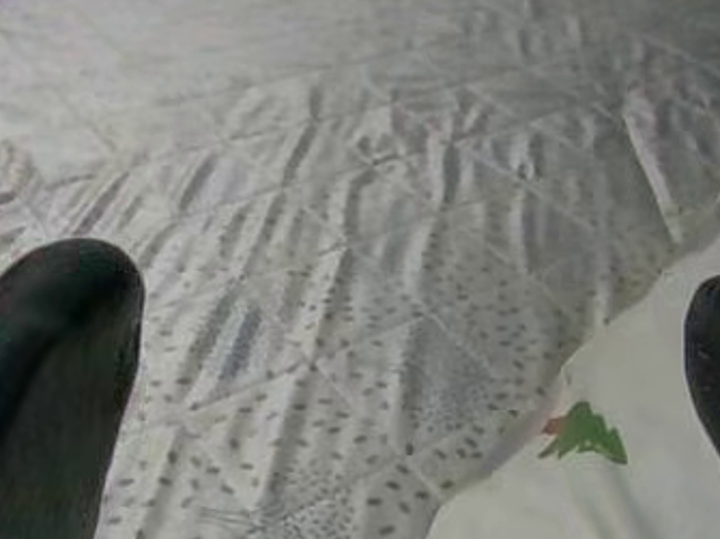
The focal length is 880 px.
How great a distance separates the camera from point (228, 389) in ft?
1.911

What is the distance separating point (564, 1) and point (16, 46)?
0.683 m

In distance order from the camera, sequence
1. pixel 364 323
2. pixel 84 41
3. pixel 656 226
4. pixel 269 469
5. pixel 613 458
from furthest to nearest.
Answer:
1. pixel 84 41
2. pixel 656 226
3. pixel 364 323
4. pixel 269 469
5. pixel 613 458

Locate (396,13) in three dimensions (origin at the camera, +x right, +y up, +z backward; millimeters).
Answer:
(46, 320, -1087)

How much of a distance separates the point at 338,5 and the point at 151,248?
53.6cm

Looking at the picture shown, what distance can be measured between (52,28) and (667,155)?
2.276 feet

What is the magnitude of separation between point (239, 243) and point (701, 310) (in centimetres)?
61.6

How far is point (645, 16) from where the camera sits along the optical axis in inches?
43.85

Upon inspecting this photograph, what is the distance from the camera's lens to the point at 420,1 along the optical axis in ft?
3.683

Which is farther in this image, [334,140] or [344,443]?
[334,140]

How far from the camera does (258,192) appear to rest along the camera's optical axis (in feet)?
2.511

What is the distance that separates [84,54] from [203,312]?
0.459m

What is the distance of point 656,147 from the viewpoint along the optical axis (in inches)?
34.02

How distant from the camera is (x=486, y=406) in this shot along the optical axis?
1.913ft

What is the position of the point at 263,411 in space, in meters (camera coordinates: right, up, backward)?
(-0.062, -0.091, -0.569)

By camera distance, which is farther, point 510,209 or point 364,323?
point 510,209

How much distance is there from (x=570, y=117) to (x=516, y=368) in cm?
38.4

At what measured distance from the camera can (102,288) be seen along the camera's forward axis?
9.0 cm

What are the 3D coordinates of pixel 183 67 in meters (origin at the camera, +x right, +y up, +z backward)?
(-0.191, 0.219, -0.946)

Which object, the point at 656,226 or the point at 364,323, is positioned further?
the point at 656,226

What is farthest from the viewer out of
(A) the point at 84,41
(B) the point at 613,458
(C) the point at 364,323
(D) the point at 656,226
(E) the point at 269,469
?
(A) the point at 84,41

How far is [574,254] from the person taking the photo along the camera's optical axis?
2.363 ft

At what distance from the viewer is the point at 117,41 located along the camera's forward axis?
38.87 inches
